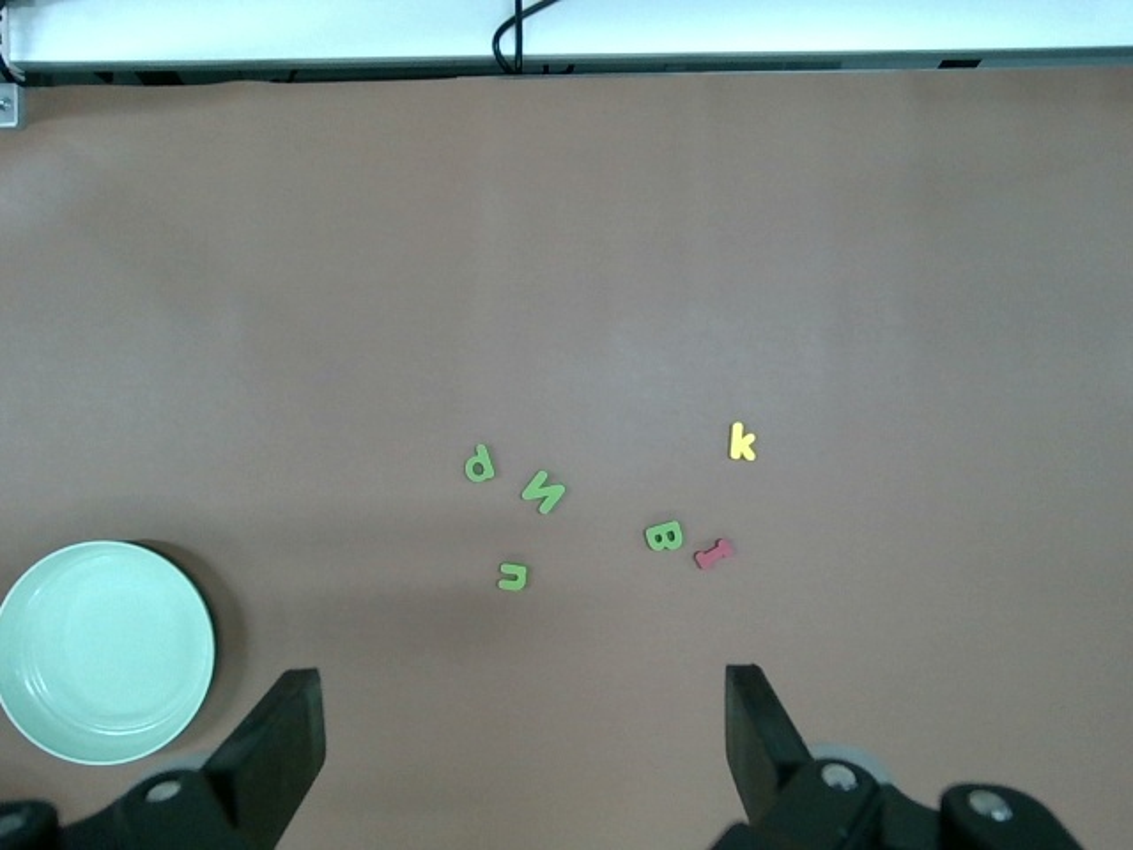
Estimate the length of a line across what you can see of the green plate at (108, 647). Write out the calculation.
Real size ≈ 19.6 cm
Opposite edges: (107, 542), (107, 764)
Size in the image = 764 − 542 = 222 px
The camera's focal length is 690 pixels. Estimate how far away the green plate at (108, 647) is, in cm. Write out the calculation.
Distance from the camera = focal length × real size ÷ size in the image = 690 × 19.6 ÷ 222 = 60.9 cm
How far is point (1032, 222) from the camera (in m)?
0.626
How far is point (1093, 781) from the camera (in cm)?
61.9
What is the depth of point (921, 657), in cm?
62.3
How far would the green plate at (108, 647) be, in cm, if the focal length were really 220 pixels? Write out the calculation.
Distance from the camera = focal length × real size ÷ size in the image = 220 × 19.6 ÷ 222 = 19.4 cm
